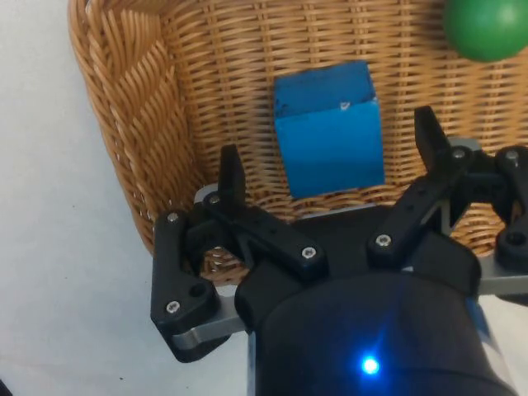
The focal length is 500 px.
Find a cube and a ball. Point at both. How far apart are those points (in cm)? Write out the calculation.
Cube: at (329, 127), depth ≈ 22.7 cm
Ball: at (487, 25), depth ≈ 22.3 cm
Difference in the image plane ≈ 8.2 cm
Depth difference = 22.7 - 22.3 = 0.4 cm
Total distance = sqrt(difference in the image plane^2 + depth difference^2) = sqrt(8.2^2 + 0.4^2) = 8.2 cm
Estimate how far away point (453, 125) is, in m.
0.298
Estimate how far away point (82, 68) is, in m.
0.226
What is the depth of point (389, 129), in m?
0.301
